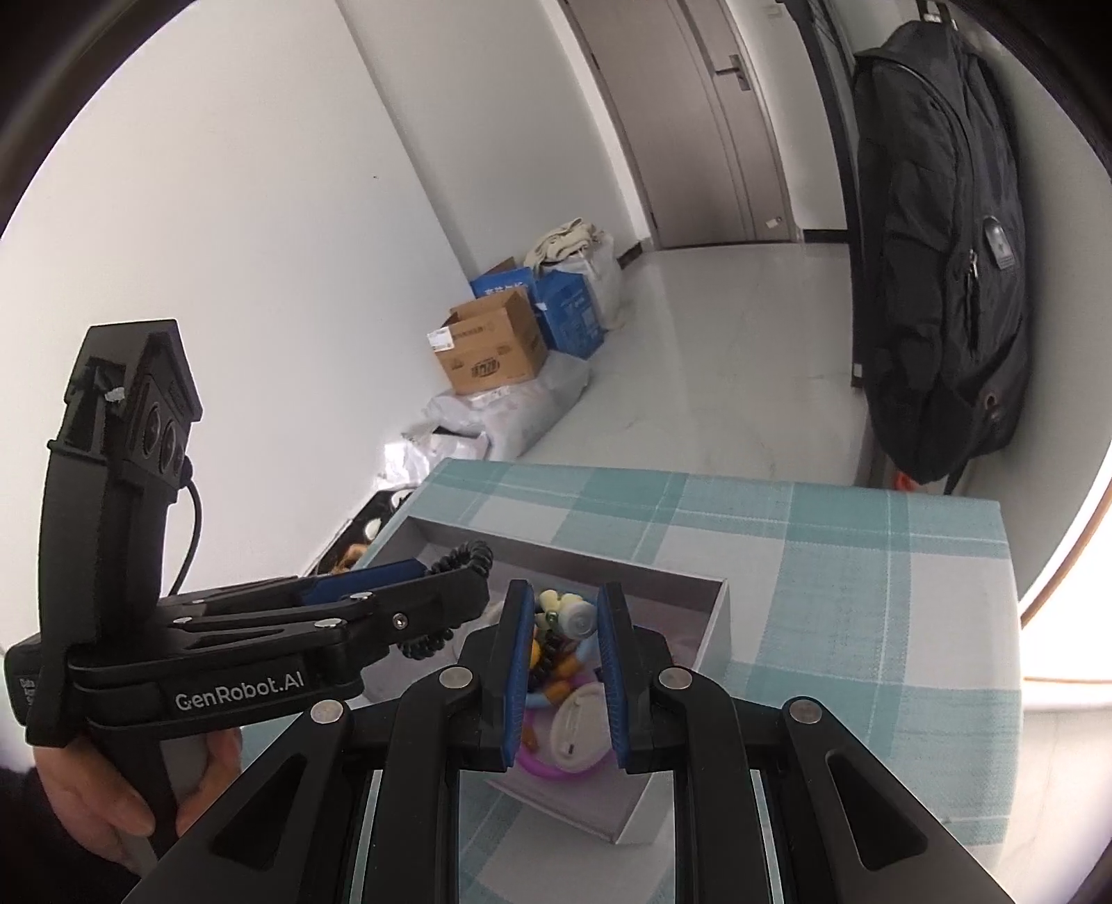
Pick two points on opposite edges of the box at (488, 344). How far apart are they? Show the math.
True size ≈ 29.1 cm
Opposite edges: (440, 362), (538, 326)
Size in pixels = sqrt((538 - 440)^2 + (362 - 326)^2) = 104 px
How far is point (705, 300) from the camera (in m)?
1.504
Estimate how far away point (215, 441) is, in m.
0.733
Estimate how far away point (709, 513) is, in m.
0.244
